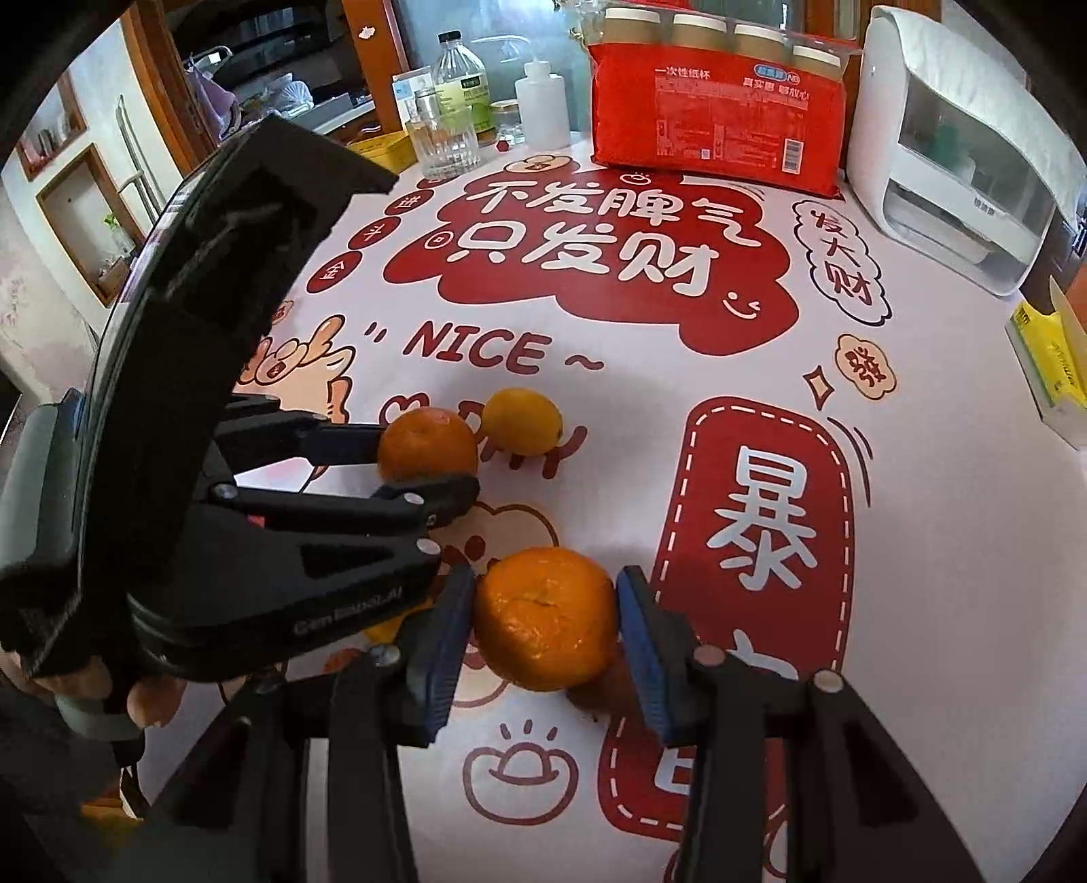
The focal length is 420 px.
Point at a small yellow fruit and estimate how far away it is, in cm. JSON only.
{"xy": [522, 421], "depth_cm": 18.0}
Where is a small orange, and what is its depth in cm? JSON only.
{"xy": [545, 605], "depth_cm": 10.4}
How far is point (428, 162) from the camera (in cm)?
39.0
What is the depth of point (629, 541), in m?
0.173
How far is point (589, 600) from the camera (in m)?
0.106
